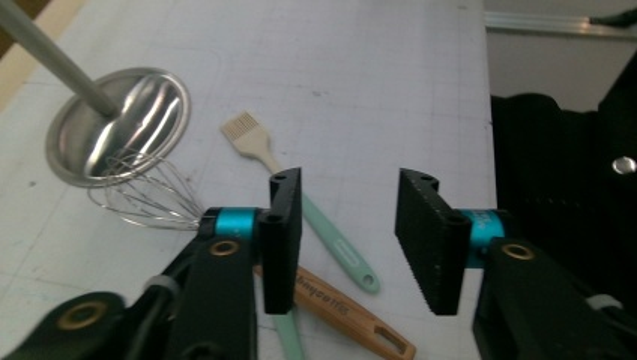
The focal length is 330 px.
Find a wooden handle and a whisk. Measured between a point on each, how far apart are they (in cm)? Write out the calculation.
Wooden handle: at (319, 297), depth ≈ 21.4 cm
Whisk: at (149, 197), depth ≈ 28.6 cm
Gap across the image ≈ 16.2 cm
Depth gap = 28.6 - 21.4 = 7.2 cm
Distance = √(gap across the image² + depth gap²) = √(16.2² + 7.2²) = 17.7 cm
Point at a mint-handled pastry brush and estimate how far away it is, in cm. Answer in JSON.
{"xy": [244, 131], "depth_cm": 30.5}
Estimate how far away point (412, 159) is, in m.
0.280
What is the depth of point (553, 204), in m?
0.366
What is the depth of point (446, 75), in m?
0.319
